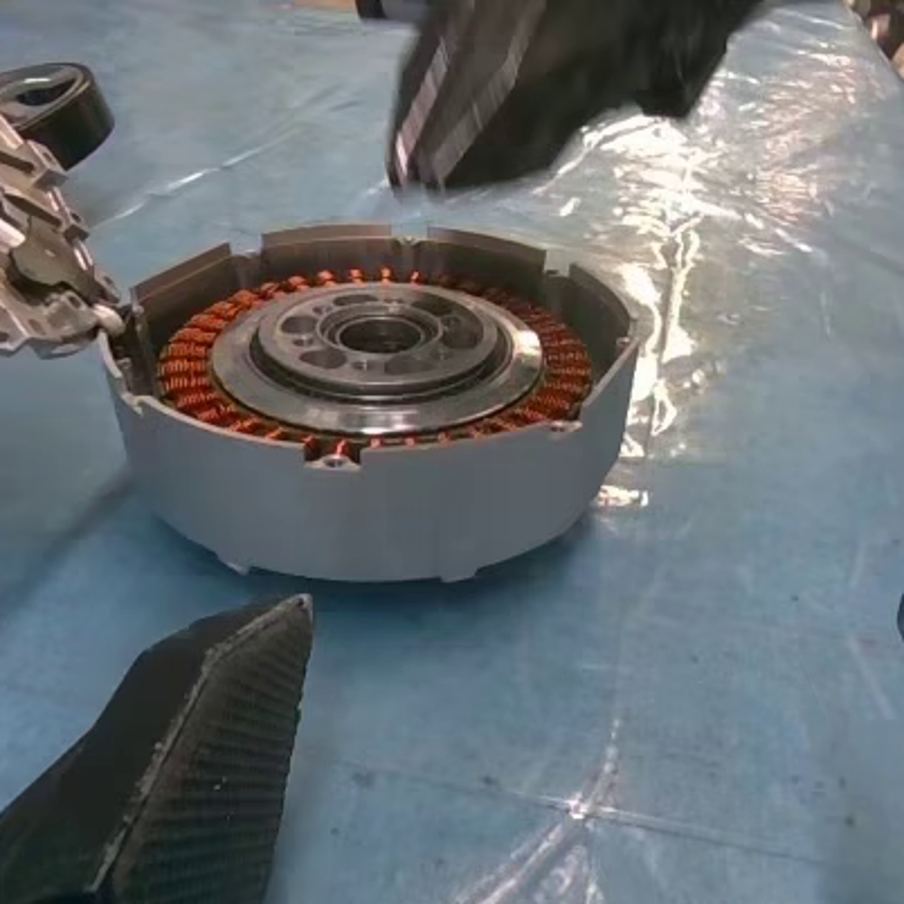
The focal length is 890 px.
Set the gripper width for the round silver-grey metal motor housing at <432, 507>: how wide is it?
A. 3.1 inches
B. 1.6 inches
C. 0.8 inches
A
